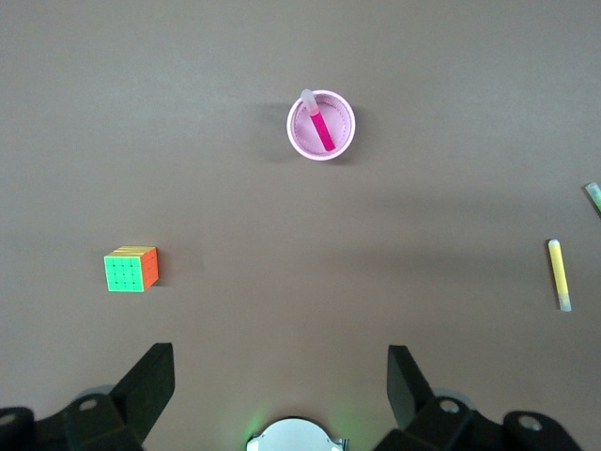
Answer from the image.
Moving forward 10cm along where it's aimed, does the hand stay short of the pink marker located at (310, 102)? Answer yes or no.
yes
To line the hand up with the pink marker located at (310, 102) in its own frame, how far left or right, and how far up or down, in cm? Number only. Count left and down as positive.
(-1.9, -19.6)
